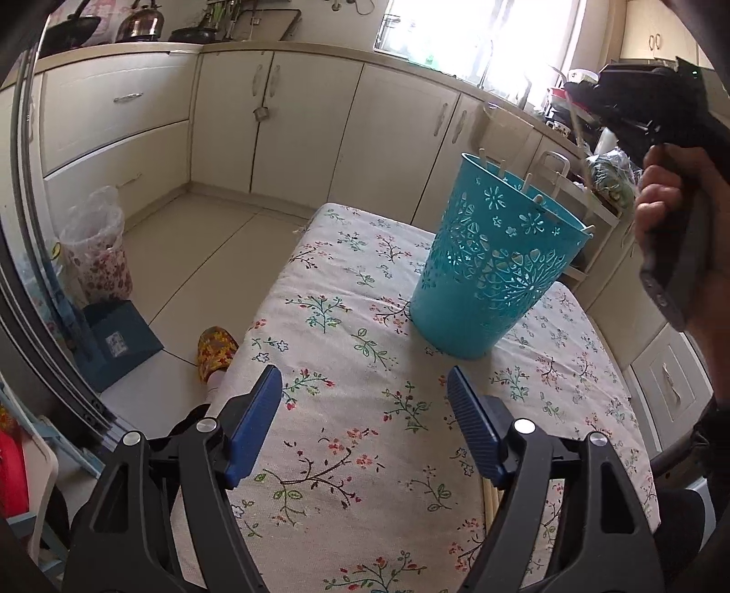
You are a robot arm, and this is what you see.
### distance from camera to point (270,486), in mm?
127 millimetres from the camera.

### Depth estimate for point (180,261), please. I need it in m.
Roughly 0.85 metres.

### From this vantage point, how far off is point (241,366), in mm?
About 182 millimetres.

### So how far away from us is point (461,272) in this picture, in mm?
About 206 millimetres.

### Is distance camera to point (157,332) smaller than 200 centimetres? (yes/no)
yes

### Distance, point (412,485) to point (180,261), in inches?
It comes to 40 inches.

